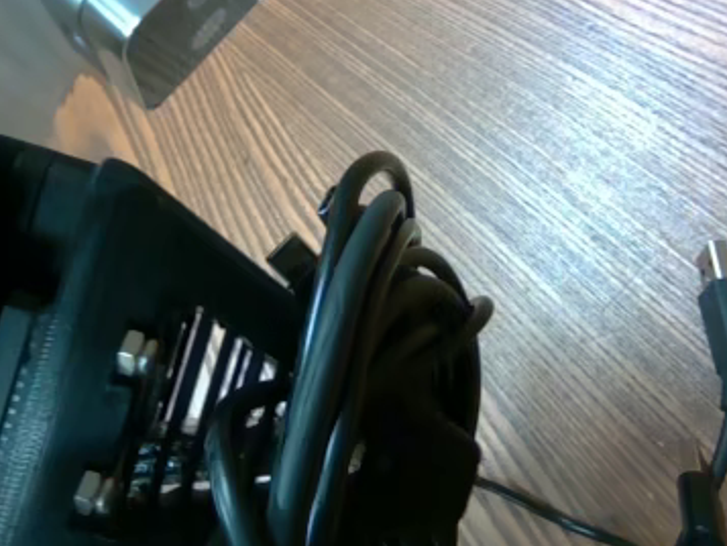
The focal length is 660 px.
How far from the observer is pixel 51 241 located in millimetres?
92

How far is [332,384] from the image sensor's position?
77 millimetres

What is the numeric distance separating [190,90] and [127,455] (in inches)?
14.34

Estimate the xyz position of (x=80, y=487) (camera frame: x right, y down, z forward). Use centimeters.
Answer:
(-4.0, 3.0, 8.8)

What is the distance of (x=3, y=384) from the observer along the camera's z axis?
0.084m

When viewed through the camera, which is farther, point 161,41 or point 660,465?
point 660,465

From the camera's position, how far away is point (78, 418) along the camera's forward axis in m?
0.086

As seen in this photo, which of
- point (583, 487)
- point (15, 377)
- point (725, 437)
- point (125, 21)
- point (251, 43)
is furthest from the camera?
point (251, 43)

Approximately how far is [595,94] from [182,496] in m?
0.215

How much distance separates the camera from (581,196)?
24.2 centimetres

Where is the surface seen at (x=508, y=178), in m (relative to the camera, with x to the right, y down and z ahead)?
(0.054, -0.036, 0.262)

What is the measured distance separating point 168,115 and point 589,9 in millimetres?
267

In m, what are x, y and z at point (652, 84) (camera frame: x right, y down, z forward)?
(0.099, -0.065, 0.242)

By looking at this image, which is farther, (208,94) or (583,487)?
(208,94)

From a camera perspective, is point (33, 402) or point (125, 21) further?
point (125, 21)

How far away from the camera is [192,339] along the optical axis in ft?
0.324

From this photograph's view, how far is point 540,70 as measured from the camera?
0.270 metres

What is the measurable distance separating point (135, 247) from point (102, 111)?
0.443m

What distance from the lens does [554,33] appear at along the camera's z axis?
0.273m

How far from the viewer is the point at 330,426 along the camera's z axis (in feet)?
0.248

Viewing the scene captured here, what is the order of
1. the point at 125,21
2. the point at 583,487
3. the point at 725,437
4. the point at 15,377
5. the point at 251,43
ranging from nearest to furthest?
1. the point at 15,377
2. the point at 125,21
3. the point at 725,437
4. the point at 583,487
5. the point at 251,43

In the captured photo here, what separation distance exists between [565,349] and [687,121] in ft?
0.281
